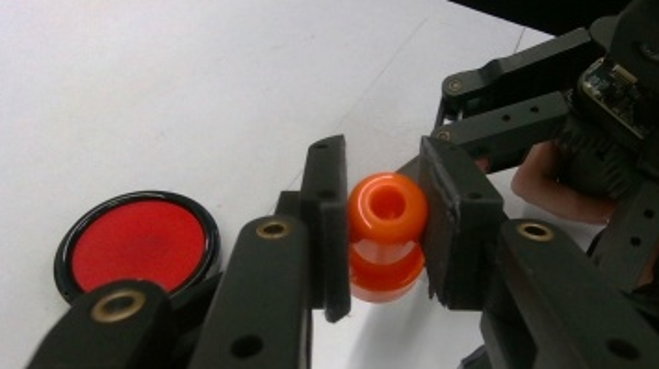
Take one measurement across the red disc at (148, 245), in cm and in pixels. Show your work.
Physical span ≈ 5.4 cm
Endpoints: (77, 244), (203, 247)
Apparent span = sqrt((203 - 77)^2 + (247 - 244)^2) = 126 px
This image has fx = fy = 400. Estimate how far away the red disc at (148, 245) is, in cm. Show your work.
Depth = focal length * physical span / apparent span = 400 * 5.4 / 126 = 17.1 cm
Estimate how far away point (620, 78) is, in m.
0.13
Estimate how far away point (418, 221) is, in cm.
10.1
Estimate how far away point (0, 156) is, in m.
0.21
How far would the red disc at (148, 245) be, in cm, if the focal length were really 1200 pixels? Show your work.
Depth = focal length * physical span / apparent span = 1200 * 5.4 / 126 = 51.4 cm
